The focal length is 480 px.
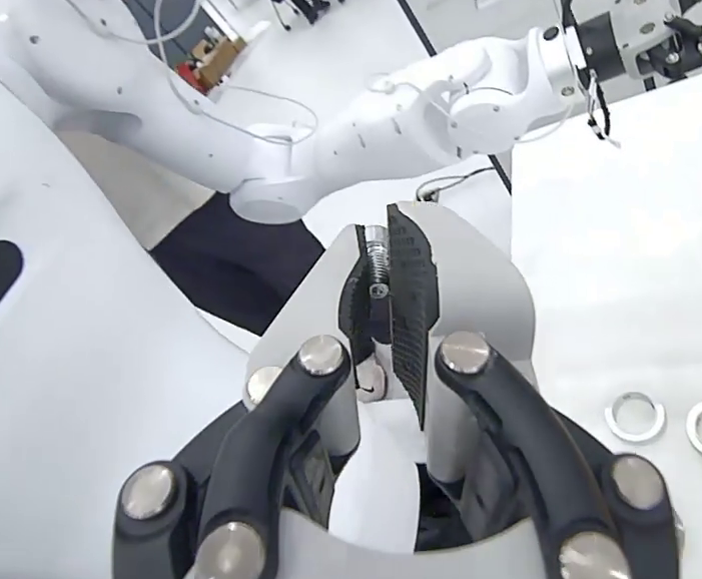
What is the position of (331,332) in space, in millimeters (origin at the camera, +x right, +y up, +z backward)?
(-5, -8, -98)

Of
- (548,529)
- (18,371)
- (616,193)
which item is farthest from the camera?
(616,193)

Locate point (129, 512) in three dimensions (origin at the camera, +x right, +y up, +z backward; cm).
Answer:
(-3.1, -3.1, -7.4)

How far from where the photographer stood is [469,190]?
1709 millimetres

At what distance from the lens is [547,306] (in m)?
0.53

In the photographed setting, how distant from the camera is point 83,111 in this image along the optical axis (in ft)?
1.41

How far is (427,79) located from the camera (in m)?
0.43

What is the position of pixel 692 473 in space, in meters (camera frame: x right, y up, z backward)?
(0.267, -0.149, -0.359)

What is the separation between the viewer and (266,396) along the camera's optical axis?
0.283ft

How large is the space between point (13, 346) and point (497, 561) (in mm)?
296

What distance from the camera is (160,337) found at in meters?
0.37

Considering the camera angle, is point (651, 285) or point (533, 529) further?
point (651, 285)

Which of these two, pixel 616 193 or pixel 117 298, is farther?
pixel 616 193

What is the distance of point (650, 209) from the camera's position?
19.82 inches

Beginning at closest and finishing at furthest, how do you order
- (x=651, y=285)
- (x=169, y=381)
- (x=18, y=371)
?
(x=18, y=371) → (x=169, y=381) → (x=651, y=285)

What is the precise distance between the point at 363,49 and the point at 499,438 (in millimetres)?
3513

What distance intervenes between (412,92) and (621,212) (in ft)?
0.96

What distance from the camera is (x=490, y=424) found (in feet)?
0.26

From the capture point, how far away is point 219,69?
441.0 cm

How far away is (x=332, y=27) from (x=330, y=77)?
95.0cm

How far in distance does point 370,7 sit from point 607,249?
3.77m

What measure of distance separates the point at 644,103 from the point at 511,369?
67.8 centimetres

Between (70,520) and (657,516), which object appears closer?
(657,516)
